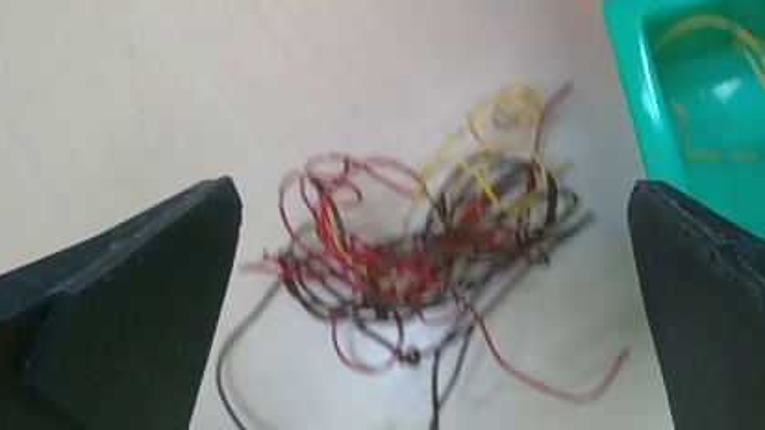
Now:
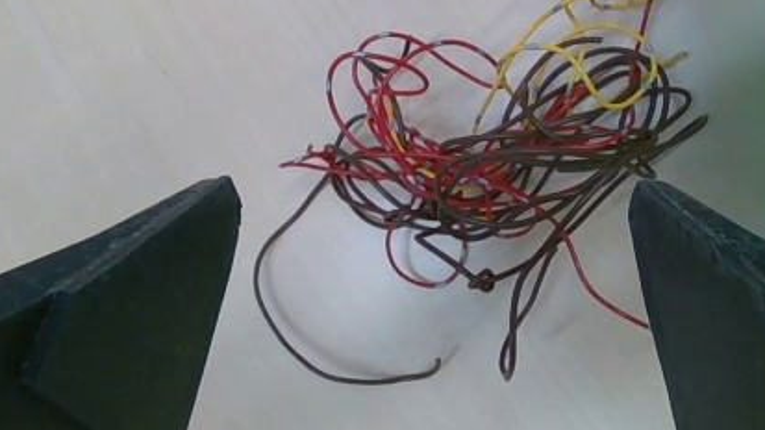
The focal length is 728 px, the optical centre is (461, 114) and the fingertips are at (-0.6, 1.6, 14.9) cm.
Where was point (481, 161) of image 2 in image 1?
[410, 257]
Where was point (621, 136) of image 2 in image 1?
[522, 233]
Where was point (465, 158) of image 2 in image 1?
[397, 255]
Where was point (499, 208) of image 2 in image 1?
[426, 296]
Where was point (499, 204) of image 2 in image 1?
[426, 293]
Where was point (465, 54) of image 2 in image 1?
[393, 170]
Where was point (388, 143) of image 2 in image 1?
[331, 247]
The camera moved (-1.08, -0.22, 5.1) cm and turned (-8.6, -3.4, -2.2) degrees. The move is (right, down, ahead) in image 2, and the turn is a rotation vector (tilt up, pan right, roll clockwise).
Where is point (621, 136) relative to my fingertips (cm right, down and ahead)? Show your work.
Same point in image 1: (522, 233)
Lens distortion: small
Corrected for the turn = (522, 233) rotated by (8.6, 3.4, 2.2) degrees = (562, 126)
Parallax in x = 562 − 621 = -59 px
Pixels from centre = 562 − 461 = 101 px
Depth = (focal length × move right − pixels from centre × move ahead) / parallax = (728 × (-1.08) − 101 × 5.1) / (-59) = (-786.24 − 515.1) / (-59) = -1301.34 / (-59) = 22.1 cm
Right of the camera = (x − centre x) × depth / focal length = (621 − 461) × 22.1 / 728 = 4.9 cm
Down from the camera = (y − centre y) × depth / focal length = (136 − 114) × 22.1 / 728 = 0.7 cm
From the fingertips = (right, down, depth) − fingertips = (4.9, 0.7, 22.1) − (-0.6, 1.6, 14.9) = (5.5, -0.9, 7.2) cm
Would the fingertips close on that exact spot? no
